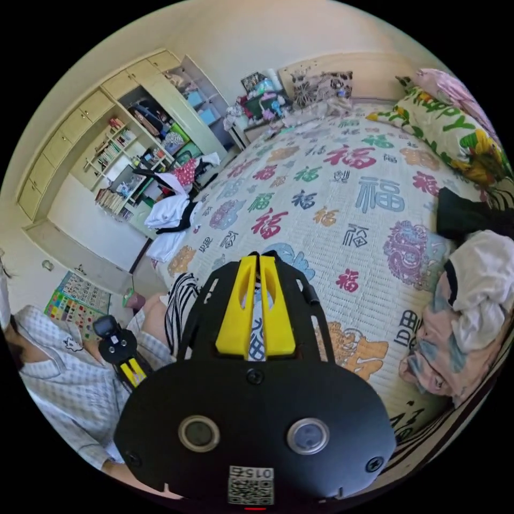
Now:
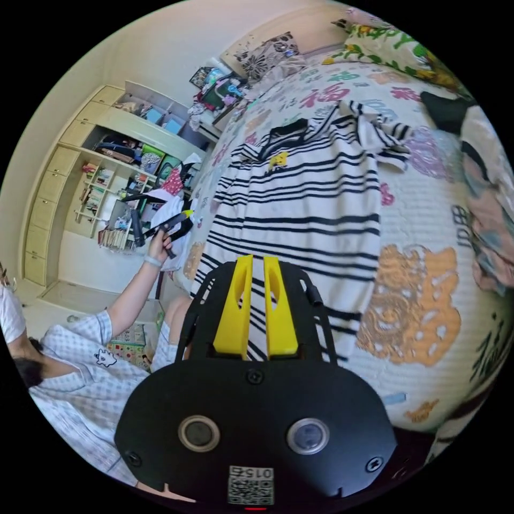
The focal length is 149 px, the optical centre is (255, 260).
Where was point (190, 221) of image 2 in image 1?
[189, 222]
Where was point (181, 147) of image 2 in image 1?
[207, 139]
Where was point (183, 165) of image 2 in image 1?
[201, 161]
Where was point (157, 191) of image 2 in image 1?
[168, 175]
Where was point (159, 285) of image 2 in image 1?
[137, 260]
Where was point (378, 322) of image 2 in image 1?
hidden
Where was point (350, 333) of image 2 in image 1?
hidden
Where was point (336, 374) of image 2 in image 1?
on the gripper
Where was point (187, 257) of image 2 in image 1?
[175, 255]
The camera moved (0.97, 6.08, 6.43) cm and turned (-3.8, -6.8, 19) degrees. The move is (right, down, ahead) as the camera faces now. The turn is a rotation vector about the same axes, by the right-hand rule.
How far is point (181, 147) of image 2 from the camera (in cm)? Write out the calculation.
Same point in image 1: (207, 139)
Lens distortion: too large to triangulate
Estimated depth ≈ 201.3 cm
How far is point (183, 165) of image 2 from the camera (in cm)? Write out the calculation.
Same point in image 1: (201, 161)
Lens distortion: too large to triangulate
Estimated depth ≈ 113.5 cm
